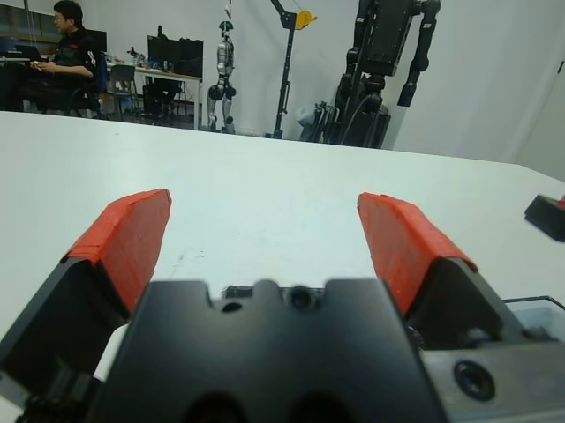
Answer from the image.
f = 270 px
Seen from the camera, the person near 66,53 lies at a depth of 218 centimeters.
The segment joining the person near 66,53 and the point at 107,20 has a length of 123 centimeters.
The estimated distance from the point at 268,63 to the point at 251,76 is 22 centimeters.
In the comparison between the point at 85,330 and the point at 175,65, the closer to the camera is the point at 85,330.
The distance between the lens and the point at 268,63 is 281 centimeters.
Relative to the camera, the point at 328,84 sits at a depth of 286 centimeters.
